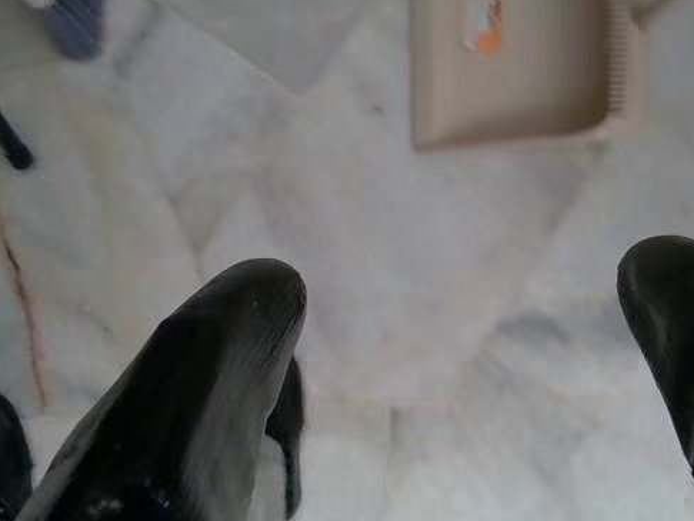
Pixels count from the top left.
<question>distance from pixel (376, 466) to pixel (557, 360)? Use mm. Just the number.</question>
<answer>249</answer>
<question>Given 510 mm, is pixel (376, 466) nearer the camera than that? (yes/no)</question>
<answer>No.</answer>
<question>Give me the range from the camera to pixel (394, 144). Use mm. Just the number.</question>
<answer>676</answer>
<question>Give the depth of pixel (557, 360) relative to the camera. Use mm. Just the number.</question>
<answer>696</answer>
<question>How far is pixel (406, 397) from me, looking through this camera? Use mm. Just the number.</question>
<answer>689</answer>
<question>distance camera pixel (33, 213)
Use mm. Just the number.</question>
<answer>660</answer>
